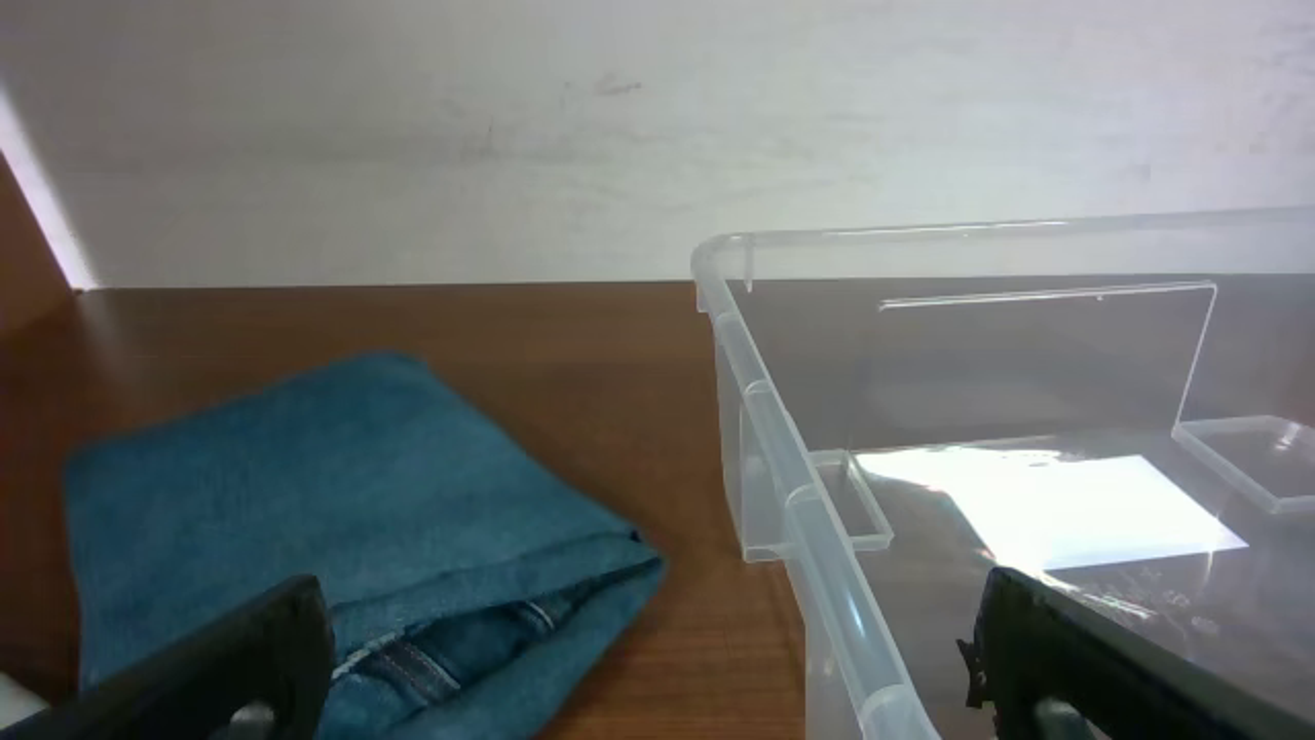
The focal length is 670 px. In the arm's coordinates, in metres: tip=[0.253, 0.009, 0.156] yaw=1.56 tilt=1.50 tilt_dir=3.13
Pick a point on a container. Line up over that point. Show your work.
Container: at (1016, 397)
Spot straight below the gripper: below the picture
Error right in the picture ≈ 0.203 m
Error up in the picture ≈ 0.258 m
Picture right, in the arm's axes = (cos(yaw), sin(yaw)) = (cos(1.56), sin(1.56)) = (0.011, 1.000)
Picture up, in the arm's axes = (-sin(yaw), cos(yaw)) = (-1.000, 0.011)
Move = error right × picture right + error up × picture up = 0.203 × (0.011, 1.000) + 0.258 × (-1.000, 0.011) = (-0.256, 0.206) m
Goal = tip + move = (0.253, 0.009) + (-0.256, 0.206) = (-0.003, 0.215) m
Distance to move = √((-0.256)² + 0.206²) = 0.329 m
Already lined up (within 0.02 m)? 0.329 ≥ 0.02, so no
